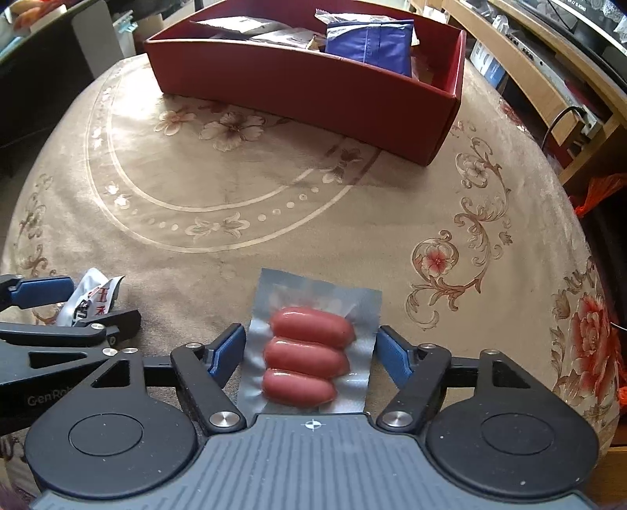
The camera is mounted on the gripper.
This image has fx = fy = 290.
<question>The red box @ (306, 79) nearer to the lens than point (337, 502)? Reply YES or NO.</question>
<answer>NO</answer>
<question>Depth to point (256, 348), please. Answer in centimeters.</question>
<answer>Around 13.3 centimeters</answer>
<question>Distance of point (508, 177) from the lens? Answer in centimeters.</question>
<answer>Around 20.8 centimeters</answer>
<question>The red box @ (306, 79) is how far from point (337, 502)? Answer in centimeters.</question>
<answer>Around 22.0 centimeters</answer>
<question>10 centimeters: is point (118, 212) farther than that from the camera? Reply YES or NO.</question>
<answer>YES</answer>
